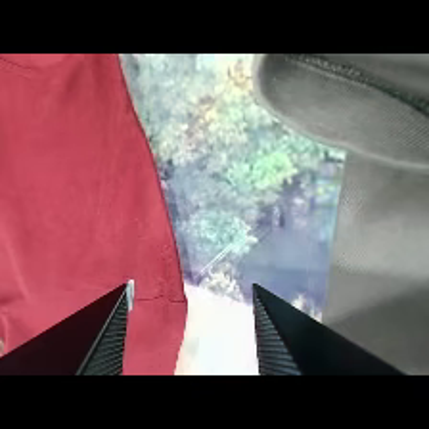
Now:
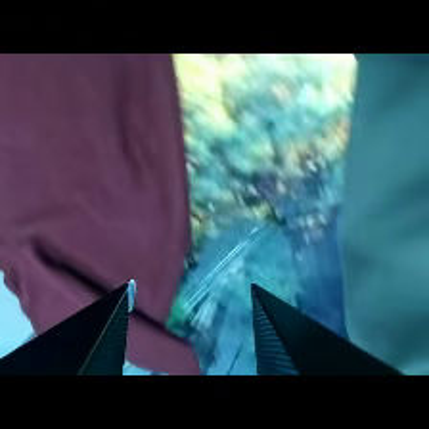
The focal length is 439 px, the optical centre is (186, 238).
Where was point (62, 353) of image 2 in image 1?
on the gripper
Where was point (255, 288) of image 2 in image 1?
on the gripper
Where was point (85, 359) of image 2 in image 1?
on the gripper
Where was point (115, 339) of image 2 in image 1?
on the gripper
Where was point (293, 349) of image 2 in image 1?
on the gripper
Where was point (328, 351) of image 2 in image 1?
on the gripper
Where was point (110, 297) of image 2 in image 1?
on the gripper
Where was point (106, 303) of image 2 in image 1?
on the gripper
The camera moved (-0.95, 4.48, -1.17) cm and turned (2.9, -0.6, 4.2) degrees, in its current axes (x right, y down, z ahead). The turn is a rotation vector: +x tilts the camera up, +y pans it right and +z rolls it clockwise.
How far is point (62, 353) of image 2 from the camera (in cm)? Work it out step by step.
Same point in image 1: it moves with the camera, so can't triangulate
Depth ≈ 12.8 cm
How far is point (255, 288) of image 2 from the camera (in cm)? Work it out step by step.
Same point in image 1: it moves with the camera, so can't triangulate
Depth ≈ 19.2 cm
